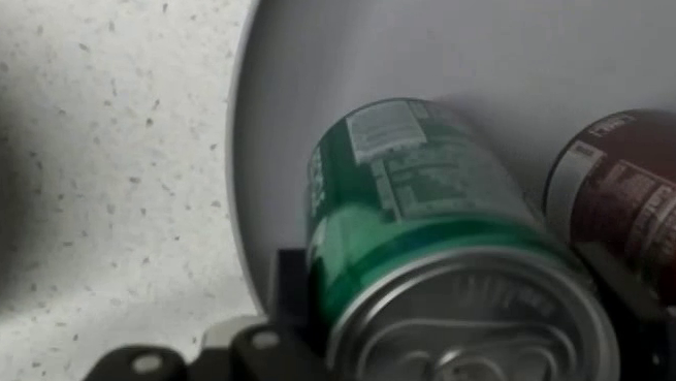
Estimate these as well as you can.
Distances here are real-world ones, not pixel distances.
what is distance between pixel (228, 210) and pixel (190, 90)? 4.2 cm
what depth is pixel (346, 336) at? 13.6 cm
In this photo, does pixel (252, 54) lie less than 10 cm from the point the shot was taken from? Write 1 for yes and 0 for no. 0
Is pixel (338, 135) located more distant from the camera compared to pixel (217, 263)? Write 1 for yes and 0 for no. 0
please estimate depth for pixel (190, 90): 24.1 cm
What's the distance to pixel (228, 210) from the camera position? 23.1 cm
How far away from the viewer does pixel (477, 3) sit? 23.5 cm
